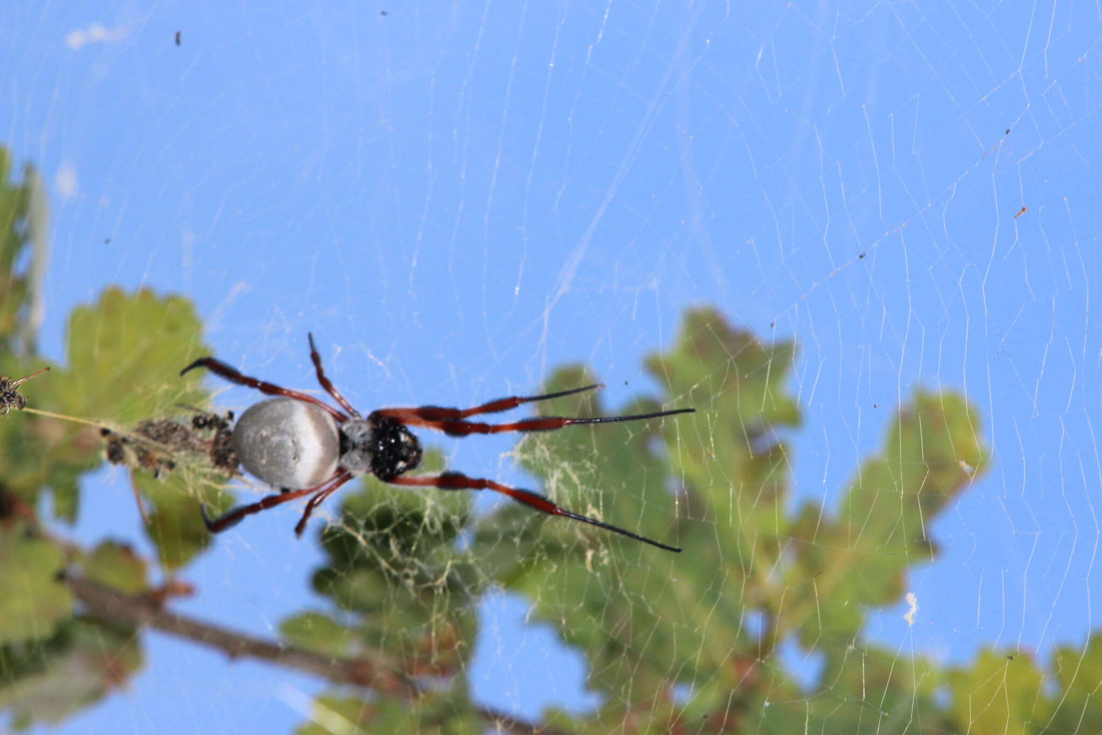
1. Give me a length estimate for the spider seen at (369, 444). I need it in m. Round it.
0.09 meters.
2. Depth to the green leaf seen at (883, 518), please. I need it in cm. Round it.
21 centimeters.
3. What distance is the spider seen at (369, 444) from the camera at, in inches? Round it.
9 inches.
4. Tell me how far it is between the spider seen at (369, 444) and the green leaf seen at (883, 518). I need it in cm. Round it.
10 centimeters.
